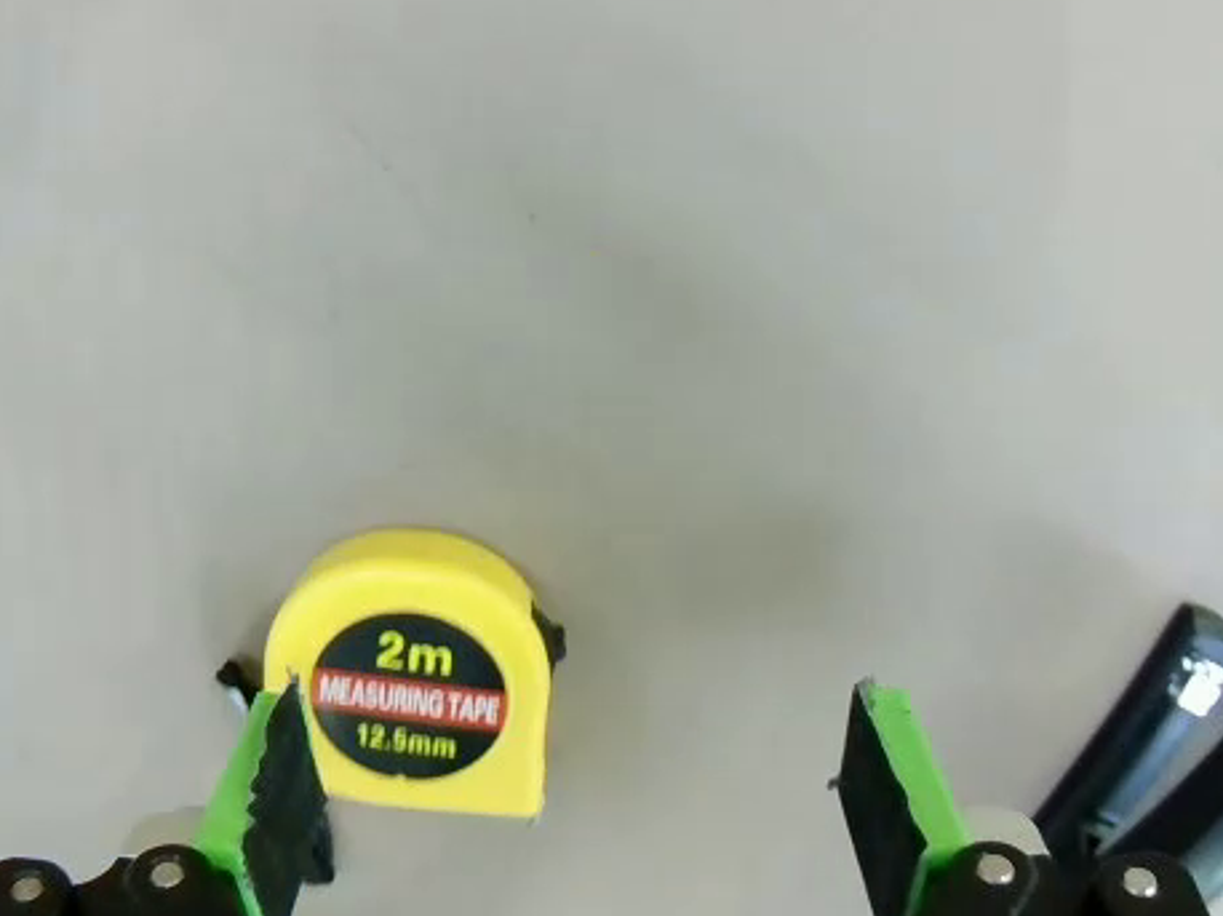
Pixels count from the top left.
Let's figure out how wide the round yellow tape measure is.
5.6 cm
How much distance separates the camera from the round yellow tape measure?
18.2 cm
